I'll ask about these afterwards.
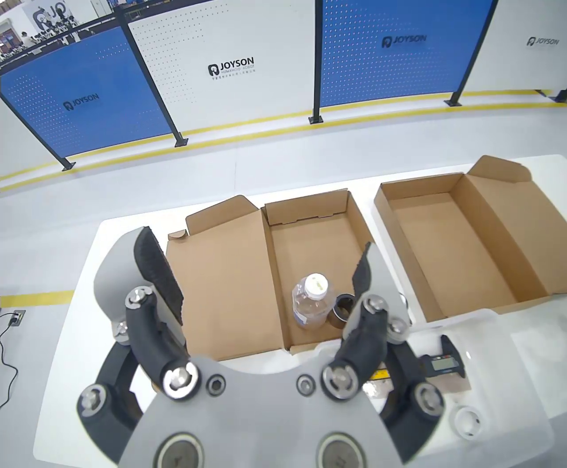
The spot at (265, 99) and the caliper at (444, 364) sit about 236 centimetres from each other.
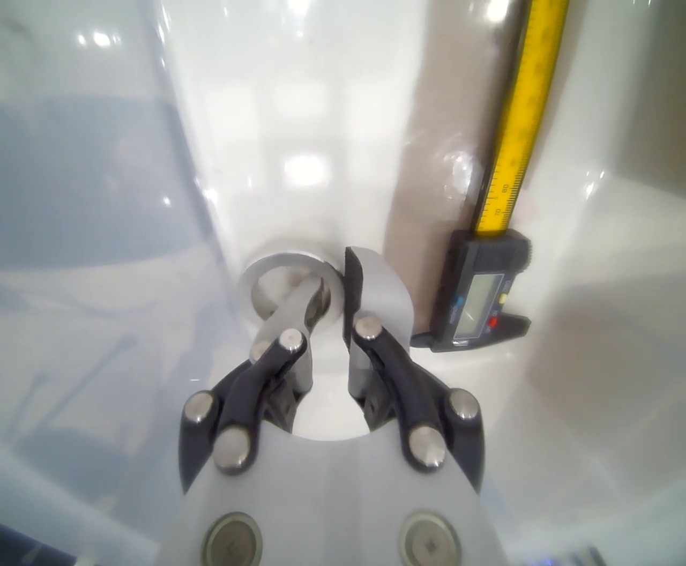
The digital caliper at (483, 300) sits 12 centimetres from the camera.
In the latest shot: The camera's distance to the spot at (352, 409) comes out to 19 centimetres.
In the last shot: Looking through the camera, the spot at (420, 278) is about 13 centimetres away.
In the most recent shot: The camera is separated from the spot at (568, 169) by 10 centimetres.
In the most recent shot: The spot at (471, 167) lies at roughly 10 centimetres from the camera.
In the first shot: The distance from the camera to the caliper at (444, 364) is 34 centimetres.
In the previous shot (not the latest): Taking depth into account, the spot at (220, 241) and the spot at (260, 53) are 198 centimetres apart.
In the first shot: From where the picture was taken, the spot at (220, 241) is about 51 centimetres away.
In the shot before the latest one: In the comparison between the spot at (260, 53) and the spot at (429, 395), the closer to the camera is the spot at (429, 395).
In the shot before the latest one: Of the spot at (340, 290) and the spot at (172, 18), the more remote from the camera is the spot at (172, 18).
